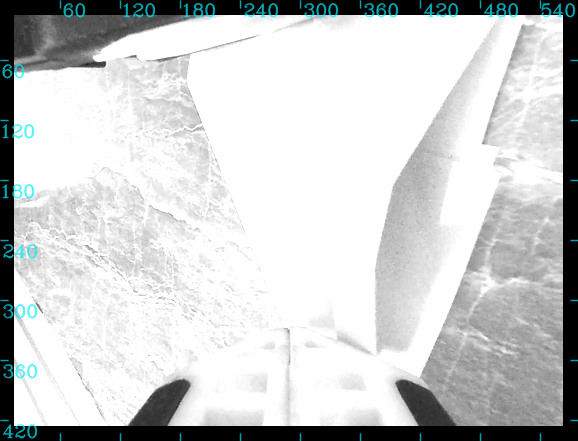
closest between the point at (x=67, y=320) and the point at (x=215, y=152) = the point at (x=215, y=152)
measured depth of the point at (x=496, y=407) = 3 inches
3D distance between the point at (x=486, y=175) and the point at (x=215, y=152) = 3 inches
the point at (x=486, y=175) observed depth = 3 inches
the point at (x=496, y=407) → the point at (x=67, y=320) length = 8 inches
